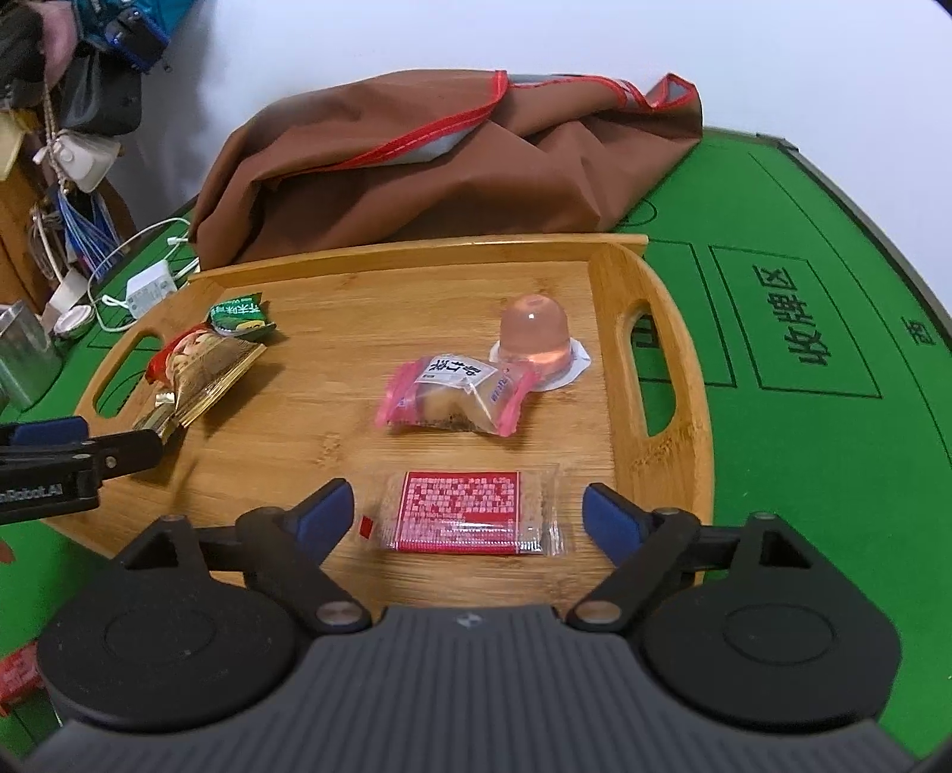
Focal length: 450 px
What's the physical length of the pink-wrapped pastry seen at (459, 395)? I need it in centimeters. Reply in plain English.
My estimate is 6.5 cm.

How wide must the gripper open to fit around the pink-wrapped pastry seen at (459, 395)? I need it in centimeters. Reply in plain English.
About 3.4 cm.

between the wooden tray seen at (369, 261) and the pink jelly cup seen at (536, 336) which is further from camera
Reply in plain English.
The wooden tray lies farther out.

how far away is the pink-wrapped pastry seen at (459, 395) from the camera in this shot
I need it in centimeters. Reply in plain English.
18.9 cm, roughly.

